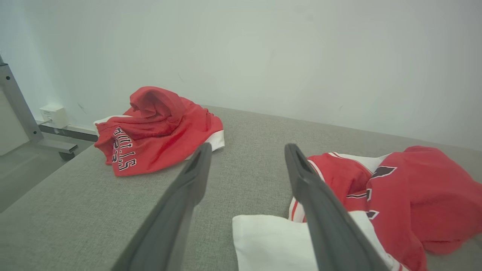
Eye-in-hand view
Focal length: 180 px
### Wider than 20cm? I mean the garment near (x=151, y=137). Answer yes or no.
No

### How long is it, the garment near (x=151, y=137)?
18.7cm

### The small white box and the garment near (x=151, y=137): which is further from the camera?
The small white box

